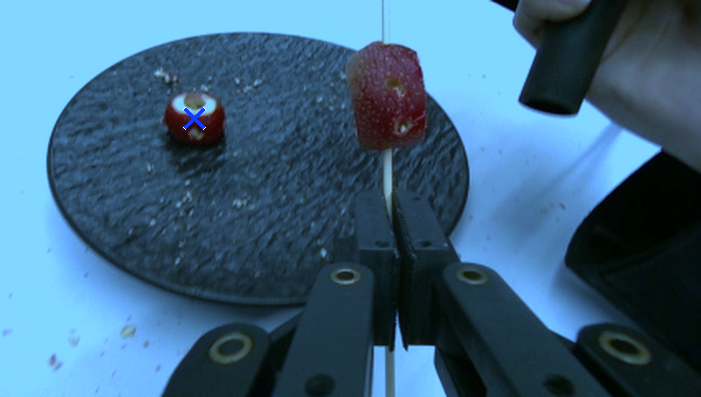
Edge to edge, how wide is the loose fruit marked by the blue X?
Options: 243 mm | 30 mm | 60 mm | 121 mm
30 mm
